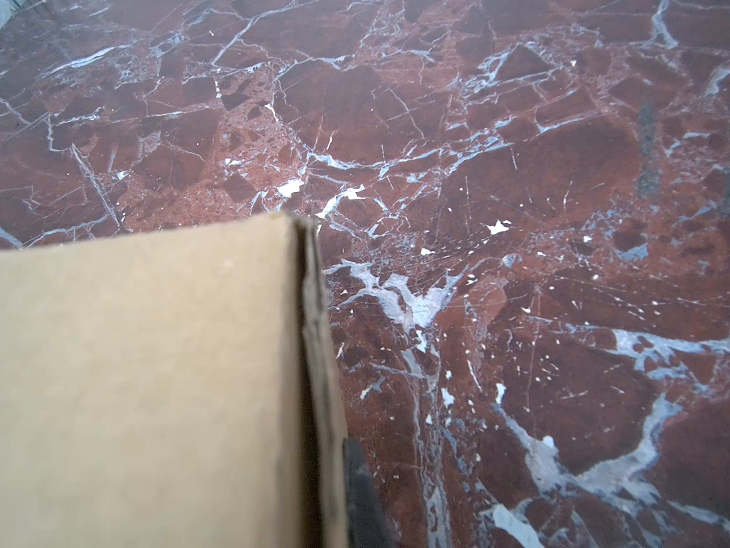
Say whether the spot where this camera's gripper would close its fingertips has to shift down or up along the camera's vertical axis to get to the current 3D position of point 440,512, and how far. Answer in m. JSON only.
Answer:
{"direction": "down", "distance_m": 0.060}

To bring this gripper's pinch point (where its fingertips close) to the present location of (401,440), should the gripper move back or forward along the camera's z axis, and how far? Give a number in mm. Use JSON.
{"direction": "forward", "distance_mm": 78}

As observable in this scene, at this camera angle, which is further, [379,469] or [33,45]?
[33,45]

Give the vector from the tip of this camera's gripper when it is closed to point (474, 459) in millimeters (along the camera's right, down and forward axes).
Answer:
(67, 39, 74)

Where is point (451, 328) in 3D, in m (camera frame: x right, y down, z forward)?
(0.051, 0.031, 0.195)

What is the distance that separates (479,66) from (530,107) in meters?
0.062

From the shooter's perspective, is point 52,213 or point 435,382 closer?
point 435,382

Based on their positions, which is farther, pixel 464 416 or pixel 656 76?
pixel 656 76

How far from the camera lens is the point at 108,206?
0.257 m

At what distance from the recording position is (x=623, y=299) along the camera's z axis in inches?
7.72

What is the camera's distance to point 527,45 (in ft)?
0.953

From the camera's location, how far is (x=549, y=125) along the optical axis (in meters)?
0.253

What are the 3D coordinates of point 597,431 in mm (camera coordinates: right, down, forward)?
(116, 75, 170)

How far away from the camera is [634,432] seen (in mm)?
169

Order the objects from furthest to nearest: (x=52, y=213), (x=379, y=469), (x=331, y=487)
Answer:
(x=52, y=213), (x=379, y=469), (x=331, y=487)

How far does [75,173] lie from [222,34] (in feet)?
0.720

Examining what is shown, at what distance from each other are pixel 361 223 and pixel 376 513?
182 mm

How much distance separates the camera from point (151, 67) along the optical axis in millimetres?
337

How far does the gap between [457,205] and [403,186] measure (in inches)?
1.63

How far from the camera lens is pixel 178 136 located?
28.5 centimetres

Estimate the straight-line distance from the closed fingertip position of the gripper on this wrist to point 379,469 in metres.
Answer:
0.089

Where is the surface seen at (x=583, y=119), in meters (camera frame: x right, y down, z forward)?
(0.162, -0.108, 0.252)

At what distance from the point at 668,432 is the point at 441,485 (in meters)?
0.113

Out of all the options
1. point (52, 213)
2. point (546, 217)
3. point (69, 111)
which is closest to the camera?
point (546, 217)

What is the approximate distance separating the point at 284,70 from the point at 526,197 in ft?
0.838

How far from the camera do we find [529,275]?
205 mm

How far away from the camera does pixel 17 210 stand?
266mm
